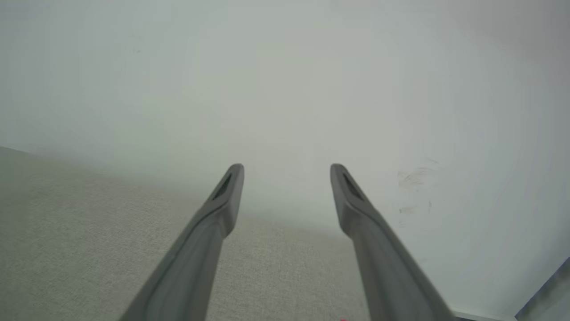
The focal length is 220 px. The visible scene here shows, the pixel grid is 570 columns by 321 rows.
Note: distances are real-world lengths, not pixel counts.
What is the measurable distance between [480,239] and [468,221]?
0.248 feet

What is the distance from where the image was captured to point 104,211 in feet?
1.122

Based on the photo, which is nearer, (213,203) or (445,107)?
(213,203)

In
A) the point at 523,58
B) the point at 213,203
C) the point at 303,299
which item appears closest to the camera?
the point at 213,203

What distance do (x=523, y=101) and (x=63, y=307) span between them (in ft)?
2.768

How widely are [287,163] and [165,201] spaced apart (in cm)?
28.6

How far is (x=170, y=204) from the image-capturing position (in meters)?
0.407

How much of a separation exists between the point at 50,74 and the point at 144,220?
0.581 m

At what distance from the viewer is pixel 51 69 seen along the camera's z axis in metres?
0.566

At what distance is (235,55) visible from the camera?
0.499 m

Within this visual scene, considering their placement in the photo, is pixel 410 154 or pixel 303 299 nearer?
pixel 303 299

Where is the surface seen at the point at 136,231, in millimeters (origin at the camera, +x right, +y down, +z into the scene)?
(-218, 110, 320)

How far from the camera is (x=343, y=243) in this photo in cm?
42.6

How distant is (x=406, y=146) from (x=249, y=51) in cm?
42.8

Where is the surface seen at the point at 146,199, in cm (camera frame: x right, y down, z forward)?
(-25.3, 7.8, 40.2)

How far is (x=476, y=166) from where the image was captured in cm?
51.4

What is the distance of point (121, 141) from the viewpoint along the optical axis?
599mm

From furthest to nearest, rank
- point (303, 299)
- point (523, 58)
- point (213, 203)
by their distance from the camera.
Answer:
point (523, 58)
point (303, 299)
point (213, 203)

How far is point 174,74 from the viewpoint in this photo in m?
0.528

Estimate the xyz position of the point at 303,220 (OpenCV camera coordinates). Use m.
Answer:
(0.055, 0.176, 0.607)

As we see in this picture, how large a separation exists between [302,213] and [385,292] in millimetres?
556

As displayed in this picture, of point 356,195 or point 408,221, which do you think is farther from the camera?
point 408,221

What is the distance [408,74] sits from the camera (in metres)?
0.471
